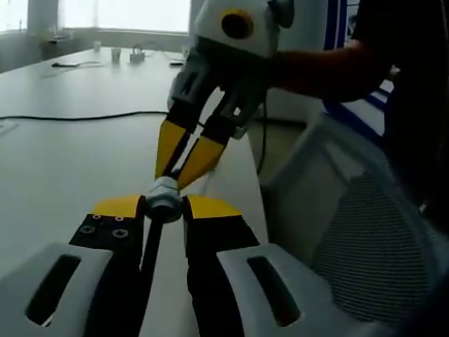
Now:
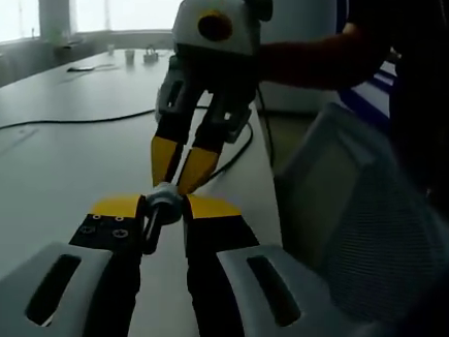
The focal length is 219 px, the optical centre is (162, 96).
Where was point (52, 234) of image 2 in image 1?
[28, 237]
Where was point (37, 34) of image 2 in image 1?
[24, 27]
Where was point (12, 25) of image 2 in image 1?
[0, 16]
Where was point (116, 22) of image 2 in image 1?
[104, 19]
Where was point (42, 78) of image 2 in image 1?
[26, 71]
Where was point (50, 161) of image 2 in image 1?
[28, 159]
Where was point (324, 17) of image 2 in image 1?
[314, 27]
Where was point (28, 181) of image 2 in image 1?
[5, 179]
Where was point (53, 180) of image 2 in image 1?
[30, 179]
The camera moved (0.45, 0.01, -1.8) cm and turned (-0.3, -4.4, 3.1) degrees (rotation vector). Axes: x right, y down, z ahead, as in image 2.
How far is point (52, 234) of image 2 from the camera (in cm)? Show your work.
Match in image 1: (28, 237)
Lens distortion: too large to triangulate
Depth by eye ≈ 23.3 cm
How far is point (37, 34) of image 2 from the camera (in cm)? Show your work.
Match in image 1: (24, 27)
Lens distortion: too large to triangulate
Depth by eye ≈ 304.4 cm
